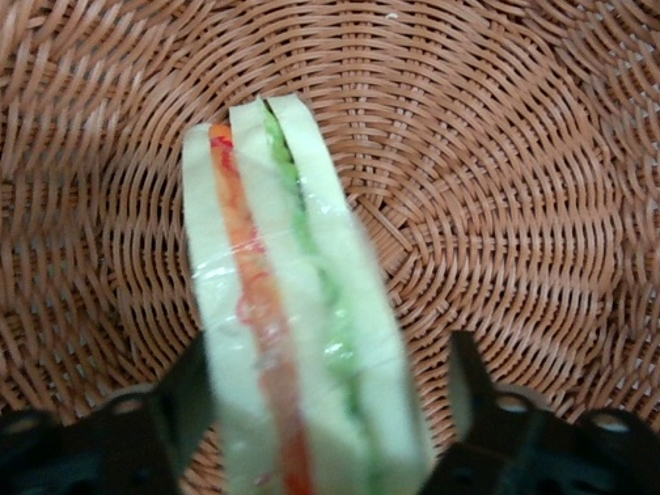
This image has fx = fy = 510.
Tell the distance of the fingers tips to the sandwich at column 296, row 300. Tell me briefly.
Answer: The separation between the fingertips and the sandwich at column 296, row 300 measures 3.7 cm.
